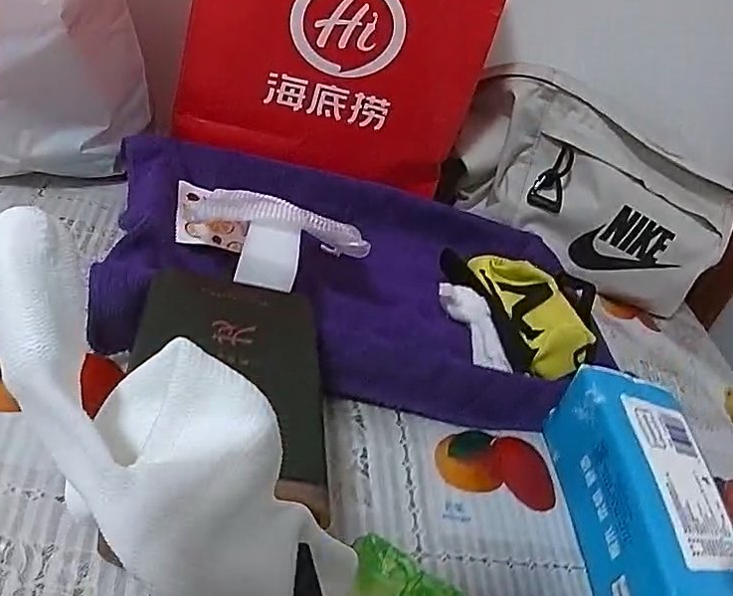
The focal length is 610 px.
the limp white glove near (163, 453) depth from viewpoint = 9 cm
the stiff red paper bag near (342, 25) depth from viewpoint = 43 cm
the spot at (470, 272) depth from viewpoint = 46 cm
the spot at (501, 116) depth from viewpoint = 54 cm
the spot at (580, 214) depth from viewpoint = 54 cm
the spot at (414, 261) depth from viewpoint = 48 cm
